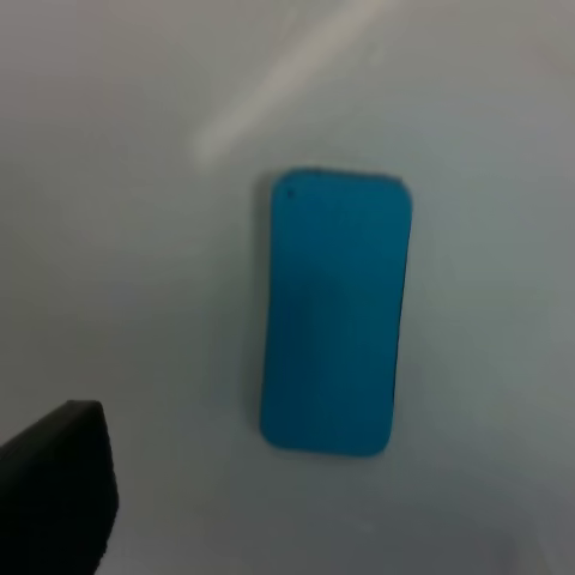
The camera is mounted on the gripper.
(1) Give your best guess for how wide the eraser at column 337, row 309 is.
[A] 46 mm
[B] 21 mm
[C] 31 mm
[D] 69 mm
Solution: A
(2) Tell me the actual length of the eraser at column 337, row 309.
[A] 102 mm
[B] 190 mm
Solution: A
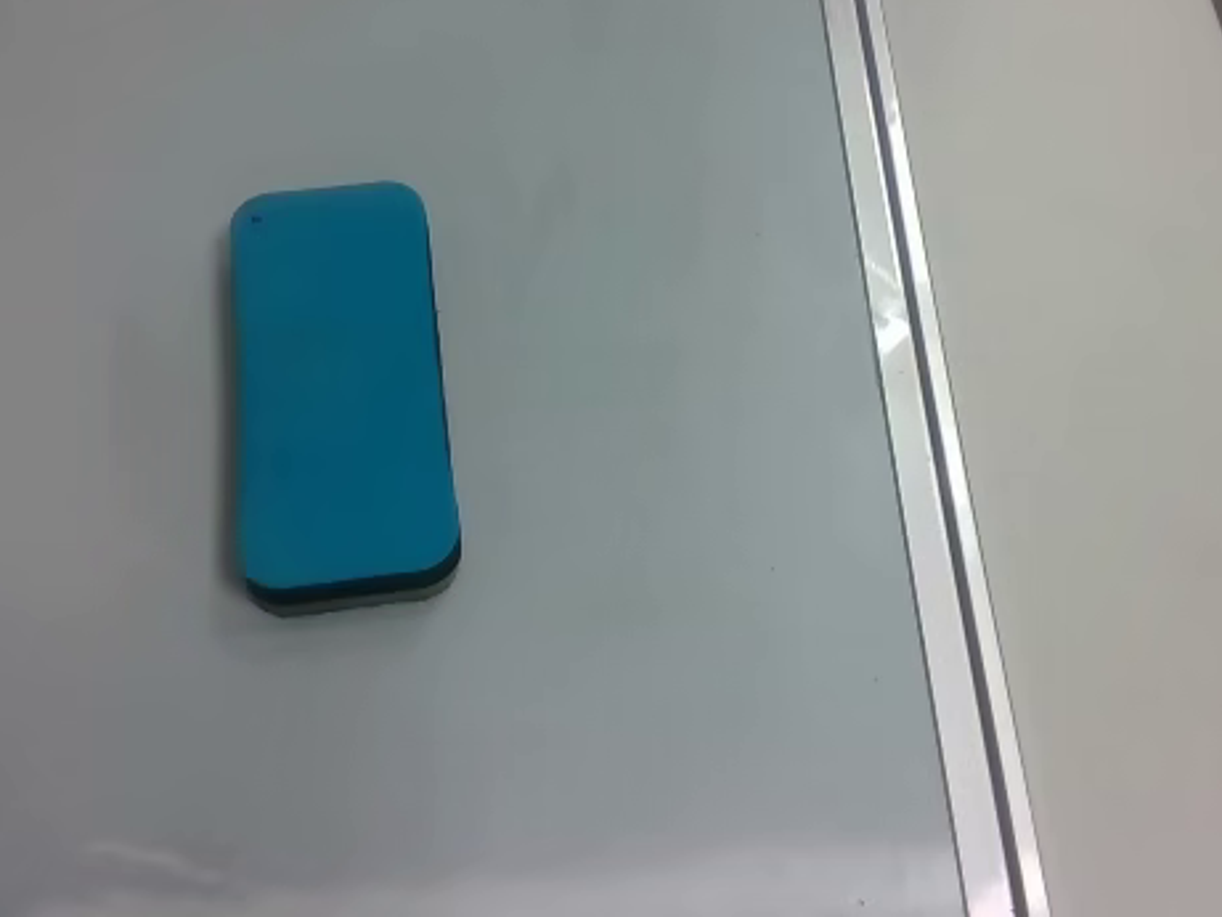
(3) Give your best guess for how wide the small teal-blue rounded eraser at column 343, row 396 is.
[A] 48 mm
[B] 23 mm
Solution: A
